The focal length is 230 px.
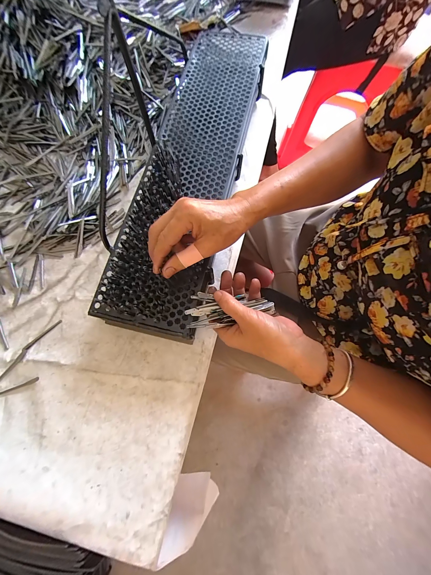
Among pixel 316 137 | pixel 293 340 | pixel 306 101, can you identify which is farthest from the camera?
pixel 316 137

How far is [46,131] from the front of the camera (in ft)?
1.554

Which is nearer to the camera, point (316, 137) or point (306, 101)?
point (306, 101)

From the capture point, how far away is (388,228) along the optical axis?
0.226m

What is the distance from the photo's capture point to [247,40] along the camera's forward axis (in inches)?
18.18

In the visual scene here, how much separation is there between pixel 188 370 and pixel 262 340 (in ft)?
0.476

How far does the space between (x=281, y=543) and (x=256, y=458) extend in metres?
0.247

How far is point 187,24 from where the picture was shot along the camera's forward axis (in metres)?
0.562

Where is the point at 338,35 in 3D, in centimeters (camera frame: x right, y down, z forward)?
(36.3, -74.2, 67.0)

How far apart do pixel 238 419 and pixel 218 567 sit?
439 mm

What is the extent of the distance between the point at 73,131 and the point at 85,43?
0.694ft

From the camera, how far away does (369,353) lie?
0.310 metres

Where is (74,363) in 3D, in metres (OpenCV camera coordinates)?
(-0.214, 0.115, 0.346)

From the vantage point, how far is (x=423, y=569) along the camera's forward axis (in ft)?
2.375

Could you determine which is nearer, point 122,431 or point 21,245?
point 122,431

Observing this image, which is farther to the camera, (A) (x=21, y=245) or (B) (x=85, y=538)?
(A) (x=21, y=245)

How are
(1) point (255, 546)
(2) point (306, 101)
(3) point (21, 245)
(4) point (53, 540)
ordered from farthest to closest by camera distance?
1. (2) point (306, 101)
2. (1) point (255, 546)
3. (3) point (21, 245)
4. (4) point (53, 540)

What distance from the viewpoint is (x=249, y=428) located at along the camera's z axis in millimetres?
855

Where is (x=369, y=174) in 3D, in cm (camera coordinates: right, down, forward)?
(21.4, -15.6, 31.5)

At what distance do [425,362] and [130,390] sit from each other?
1.156 feet

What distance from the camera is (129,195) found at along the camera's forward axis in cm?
42.8

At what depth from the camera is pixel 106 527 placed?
0.946 feet

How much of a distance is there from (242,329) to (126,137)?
17.93 inches
